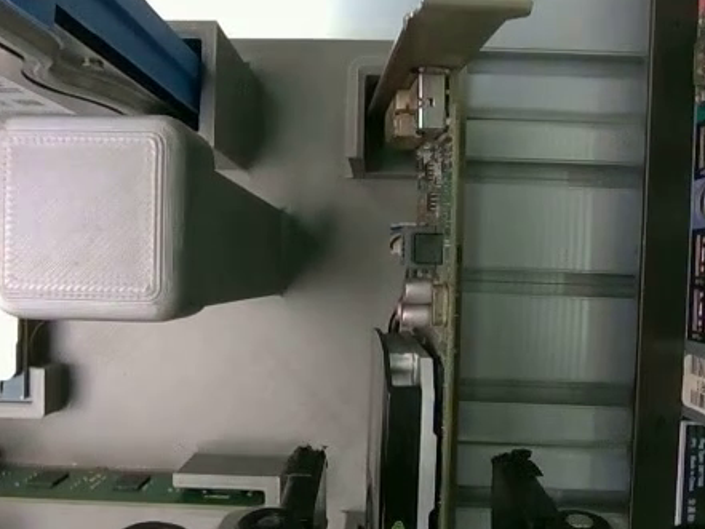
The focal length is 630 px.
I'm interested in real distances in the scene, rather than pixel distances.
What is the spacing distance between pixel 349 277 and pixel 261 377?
4.8cm

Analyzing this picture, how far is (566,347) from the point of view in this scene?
0.224m

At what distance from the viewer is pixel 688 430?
0.205m

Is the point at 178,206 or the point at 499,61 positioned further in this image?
the point at 499,61

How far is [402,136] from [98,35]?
0.078 metres

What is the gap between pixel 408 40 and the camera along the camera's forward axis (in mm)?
123

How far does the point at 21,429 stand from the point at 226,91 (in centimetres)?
14.6

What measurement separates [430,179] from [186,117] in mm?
78

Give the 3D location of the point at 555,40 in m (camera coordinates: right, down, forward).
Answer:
(0.073, -0.080, 0.224)

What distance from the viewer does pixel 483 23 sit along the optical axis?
0.370ft

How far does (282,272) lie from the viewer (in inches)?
8.68

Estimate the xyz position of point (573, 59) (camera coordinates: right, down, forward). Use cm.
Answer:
(7.9, -7.3, 22.4)

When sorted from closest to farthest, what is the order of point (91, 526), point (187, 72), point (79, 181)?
1. point (79, 181)
2. point (187, 72)
3. point (91, 526)

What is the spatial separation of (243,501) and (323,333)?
0.062 metres

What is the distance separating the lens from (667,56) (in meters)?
0.206

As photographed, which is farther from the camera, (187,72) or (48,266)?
(187,72)

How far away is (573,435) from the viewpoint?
0.733 ft

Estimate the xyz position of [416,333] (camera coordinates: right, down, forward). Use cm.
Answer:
(1.6, 1.7, 15.7)

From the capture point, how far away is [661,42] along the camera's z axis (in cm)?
20.7

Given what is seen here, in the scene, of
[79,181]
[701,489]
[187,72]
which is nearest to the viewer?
[79,181]

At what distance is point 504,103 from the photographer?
22.6cm

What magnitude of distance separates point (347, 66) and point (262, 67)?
31 mm

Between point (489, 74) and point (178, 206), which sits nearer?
point (178, 206)
